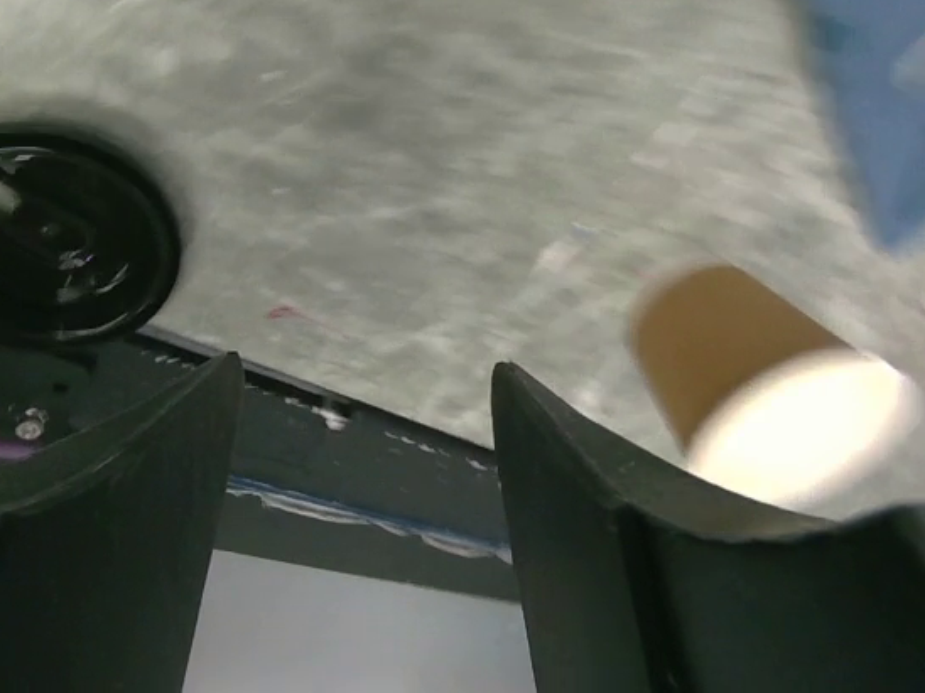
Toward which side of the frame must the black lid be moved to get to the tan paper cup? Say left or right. Right
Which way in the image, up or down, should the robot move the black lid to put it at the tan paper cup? Down
